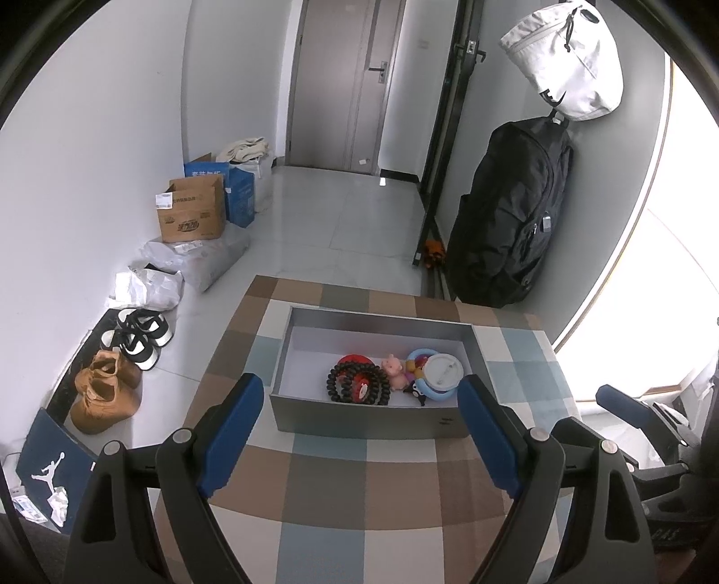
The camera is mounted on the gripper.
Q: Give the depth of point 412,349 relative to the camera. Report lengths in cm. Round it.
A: 29 cm from the camera.
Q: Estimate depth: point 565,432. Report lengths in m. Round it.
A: Depth: 0.09 m.
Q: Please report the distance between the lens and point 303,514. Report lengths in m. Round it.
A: Roughly 0.17 m.
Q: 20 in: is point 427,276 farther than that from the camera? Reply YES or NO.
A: YES
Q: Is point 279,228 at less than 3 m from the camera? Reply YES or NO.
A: YES
